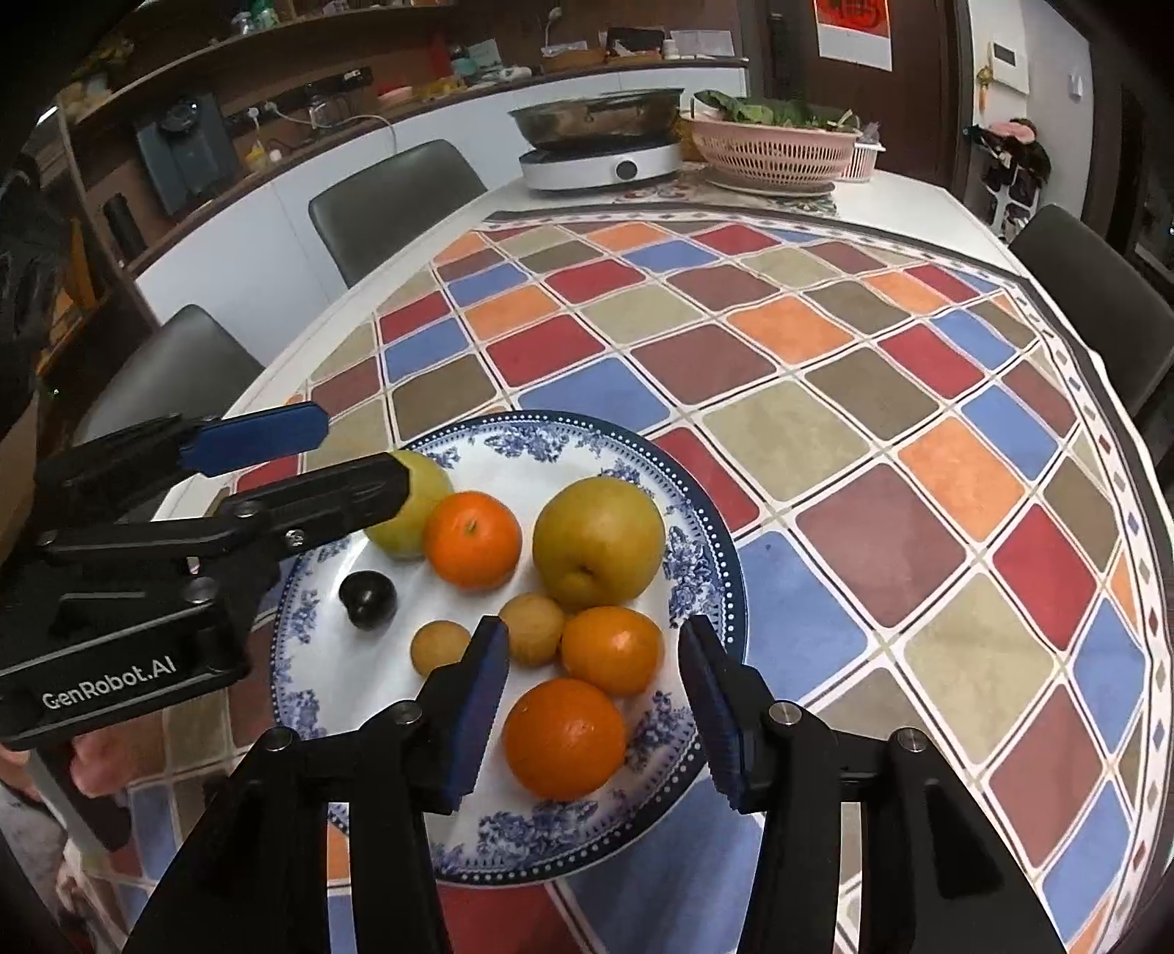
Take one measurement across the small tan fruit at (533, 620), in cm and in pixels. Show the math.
Real size ≈ 2.6 cm
Endpoints: (525, 594), (546, 663)
Apparent size = √((546 − 525)² + (663 − 594)²) = 72 px
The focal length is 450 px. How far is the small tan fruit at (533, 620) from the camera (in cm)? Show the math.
Distance from the camera = focal length × real size / apparent size = 450 × 2.6 / 72 = 16.2 cm
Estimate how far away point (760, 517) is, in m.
0.19
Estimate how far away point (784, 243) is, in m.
0.36
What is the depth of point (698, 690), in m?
0.10
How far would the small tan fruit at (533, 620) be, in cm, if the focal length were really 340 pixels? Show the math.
Distance from the camera = focal length × real size / apparent size = 340 × 2.6 / 72 = 12.3 cm
